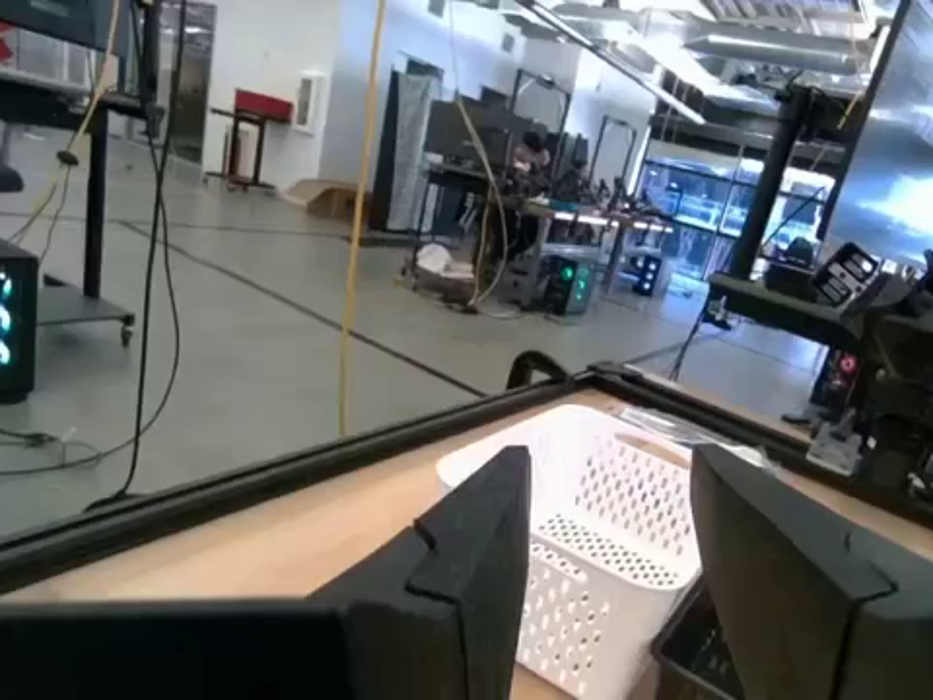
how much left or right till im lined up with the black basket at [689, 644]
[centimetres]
right by 6.4 centimetres
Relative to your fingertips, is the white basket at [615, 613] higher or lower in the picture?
lower
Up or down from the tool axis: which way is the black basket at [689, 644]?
down
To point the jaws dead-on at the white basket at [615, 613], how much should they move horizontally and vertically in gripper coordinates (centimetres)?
right by 1.9 centimetres, then down by 15.0 centimetres
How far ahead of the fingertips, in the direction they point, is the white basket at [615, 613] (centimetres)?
13.0 centimetres
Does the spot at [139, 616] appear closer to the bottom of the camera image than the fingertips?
yes
